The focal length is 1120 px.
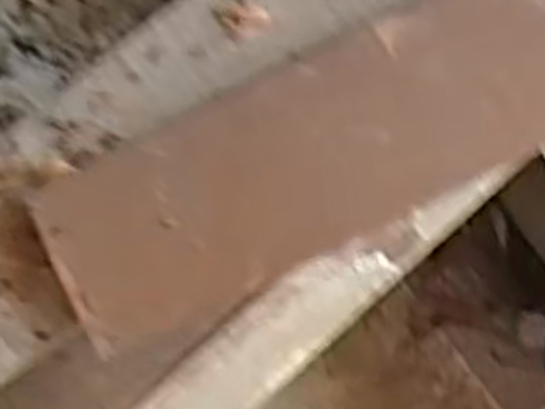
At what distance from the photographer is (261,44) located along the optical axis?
686mm

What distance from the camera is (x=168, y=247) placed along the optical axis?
25.89 inches

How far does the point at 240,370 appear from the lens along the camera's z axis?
65.8 cm

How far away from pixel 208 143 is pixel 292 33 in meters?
0.086

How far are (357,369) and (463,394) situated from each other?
0.306ft

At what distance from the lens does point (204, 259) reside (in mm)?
661

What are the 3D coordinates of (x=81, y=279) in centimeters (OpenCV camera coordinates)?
(-11.4, 4.5, 65.9)

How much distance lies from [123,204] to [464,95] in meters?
0.213

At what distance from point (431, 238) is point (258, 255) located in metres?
0.109

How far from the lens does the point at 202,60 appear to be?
690 millimetres

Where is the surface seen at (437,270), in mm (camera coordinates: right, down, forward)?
(142, 57, 975)

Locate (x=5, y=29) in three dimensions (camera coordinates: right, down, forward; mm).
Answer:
(-240, -157, 995)

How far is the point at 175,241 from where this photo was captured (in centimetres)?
65.7

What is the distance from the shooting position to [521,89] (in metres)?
0.671

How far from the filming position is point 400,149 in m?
0.676

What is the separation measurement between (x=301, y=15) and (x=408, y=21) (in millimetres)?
65

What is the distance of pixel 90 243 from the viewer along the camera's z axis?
0.661 meters
